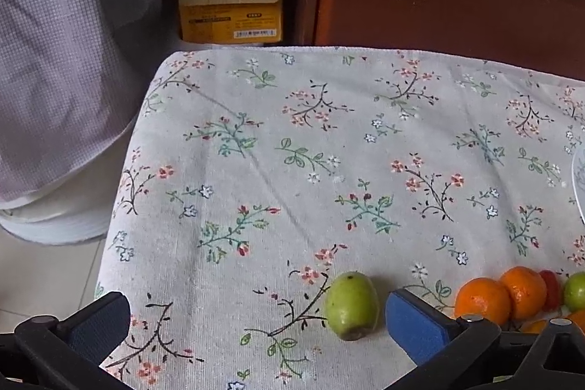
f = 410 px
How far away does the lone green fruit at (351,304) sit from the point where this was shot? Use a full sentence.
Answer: Looking through the camera, the lone green fruit at (351,304) is about 19.1 centimeters away.
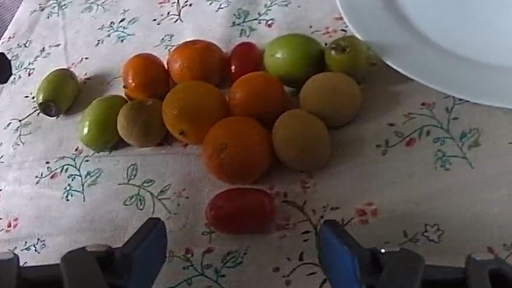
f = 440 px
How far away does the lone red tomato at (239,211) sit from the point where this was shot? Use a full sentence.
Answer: Looking through the camera, the lone red tomato at (239,211) is about 18.7 centimeters away.
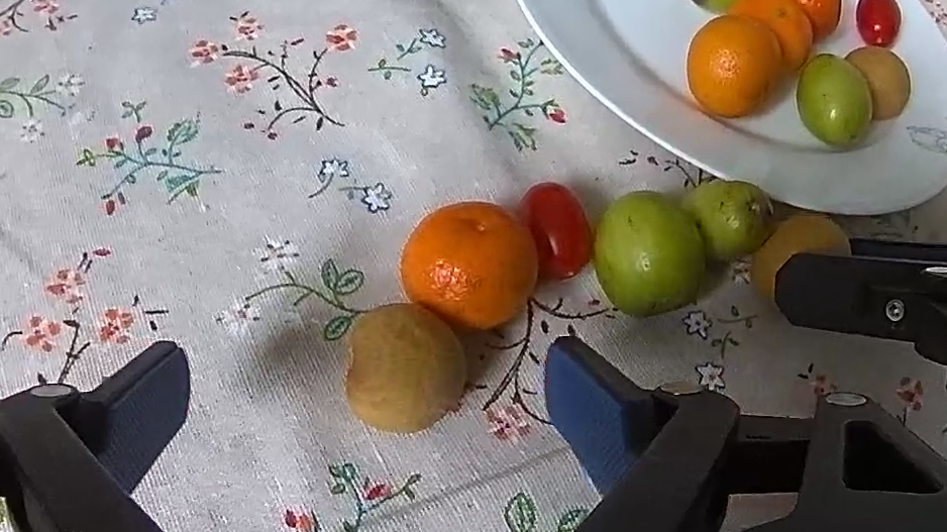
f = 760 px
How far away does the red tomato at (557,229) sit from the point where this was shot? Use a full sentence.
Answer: Looking through the camera, the red tomato at (557,229) is about 19.2 centimeters away.
